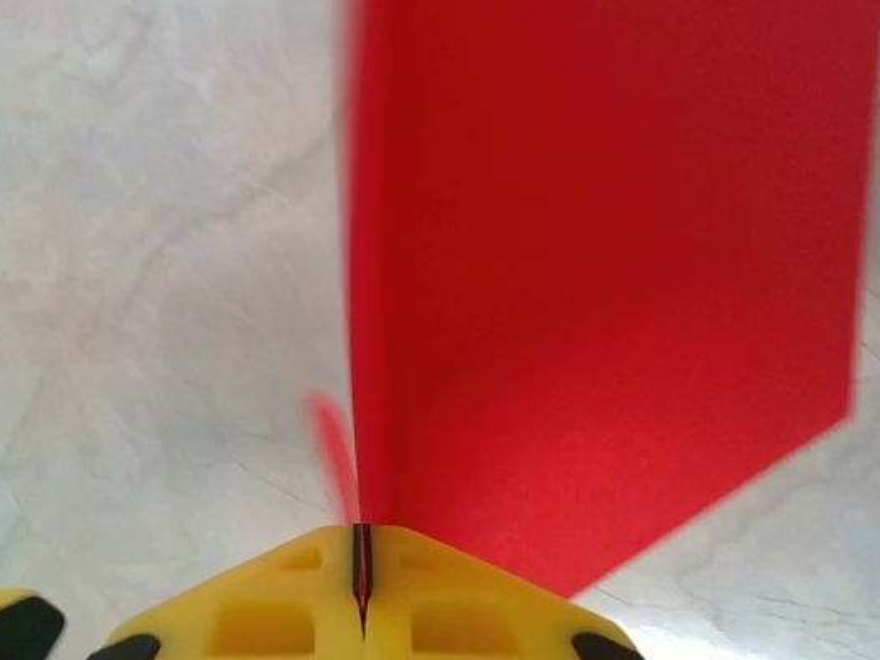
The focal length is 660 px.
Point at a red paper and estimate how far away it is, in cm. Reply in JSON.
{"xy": [611, 132], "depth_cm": 18.7}
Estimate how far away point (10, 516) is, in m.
0.480
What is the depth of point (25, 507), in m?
0.463
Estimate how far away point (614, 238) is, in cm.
18.8
